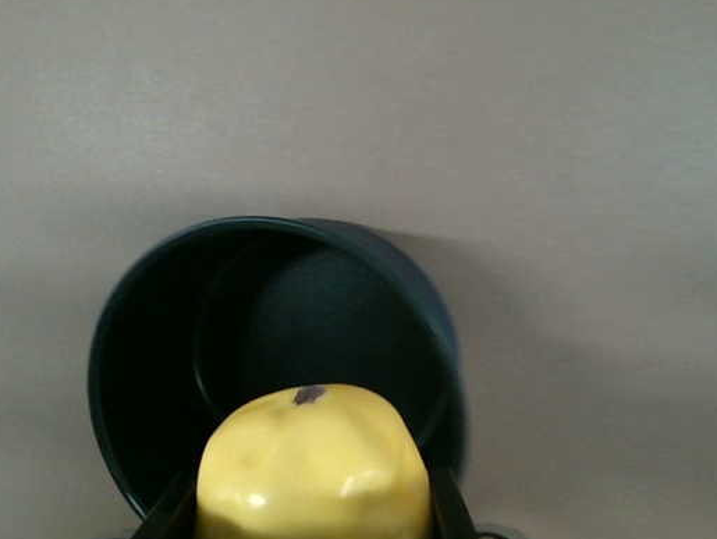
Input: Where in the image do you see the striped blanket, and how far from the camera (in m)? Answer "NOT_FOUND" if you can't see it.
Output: NOT_FOUND
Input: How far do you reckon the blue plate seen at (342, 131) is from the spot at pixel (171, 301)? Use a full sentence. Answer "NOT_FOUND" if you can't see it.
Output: NOT_FOUND
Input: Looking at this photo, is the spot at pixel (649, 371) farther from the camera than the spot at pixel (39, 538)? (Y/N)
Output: N.
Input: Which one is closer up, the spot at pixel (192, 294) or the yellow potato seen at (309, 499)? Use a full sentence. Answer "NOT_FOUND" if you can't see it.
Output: Of the spot at pixel (192, 294) and the yellow potato seen at (309, 499), the camera is closer to the yellow potato seen at (309, 499).
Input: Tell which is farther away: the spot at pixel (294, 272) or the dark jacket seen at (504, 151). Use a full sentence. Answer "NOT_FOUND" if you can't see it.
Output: NOT_FOUND
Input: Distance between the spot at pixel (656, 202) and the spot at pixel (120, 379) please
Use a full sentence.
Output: The direct distance between the spot at pixel (656, 202) and the spot at pixel (120, 379) works out to 0.268 metres.
